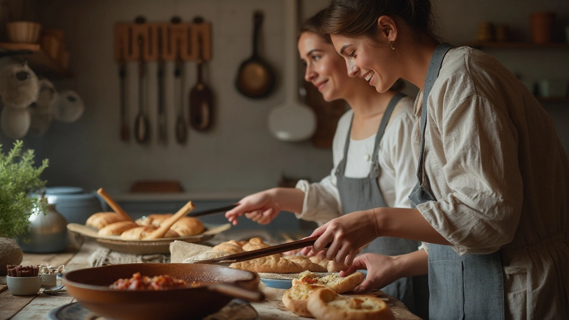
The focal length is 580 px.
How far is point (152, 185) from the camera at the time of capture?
472cm

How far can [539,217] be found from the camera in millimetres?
1326

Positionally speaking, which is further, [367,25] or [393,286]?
[393,286]

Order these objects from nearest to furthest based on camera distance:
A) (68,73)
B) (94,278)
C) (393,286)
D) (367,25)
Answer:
(94,278), (367,25), (393,286), (68,73)

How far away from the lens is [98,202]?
2.56 m

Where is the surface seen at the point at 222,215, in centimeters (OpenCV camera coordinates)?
(-45, 40, 416)

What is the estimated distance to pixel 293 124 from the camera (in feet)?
15.7

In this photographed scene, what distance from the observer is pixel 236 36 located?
4827mm

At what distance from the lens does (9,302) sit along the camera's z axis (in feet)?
4.34

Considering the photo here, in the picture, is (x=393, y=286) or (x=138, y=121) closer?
(x=393, y=286)

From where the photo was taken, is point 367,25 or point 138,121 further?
point 138,121

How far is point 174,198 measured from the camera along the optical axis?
174 inches

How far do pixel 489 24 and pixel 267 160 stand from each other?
2121 millimetres

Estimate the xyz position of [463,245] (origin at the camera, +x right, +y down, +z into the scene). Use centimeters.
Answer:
(38, 18, 123)

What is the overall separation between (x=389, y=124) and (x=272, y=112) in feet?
8.87

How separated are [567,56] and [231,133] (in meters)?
2.95

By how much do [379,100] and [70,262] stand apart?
4.28 ft

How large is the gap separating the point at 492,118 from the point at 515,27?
4177 millimetres

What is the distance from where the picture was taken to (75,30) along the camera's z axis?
472cm

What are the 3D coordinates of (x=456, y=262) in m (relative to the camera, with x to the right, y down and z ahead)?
(0.42, 0.25, 1.42)

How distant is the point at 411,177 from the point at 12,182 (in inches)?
52.6

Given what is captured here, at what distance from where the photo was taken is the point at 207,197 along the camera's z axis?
14.4 ft

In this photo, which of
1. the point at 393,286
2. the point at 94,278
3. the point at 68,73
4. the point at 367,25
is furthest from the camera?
the point at 68,73
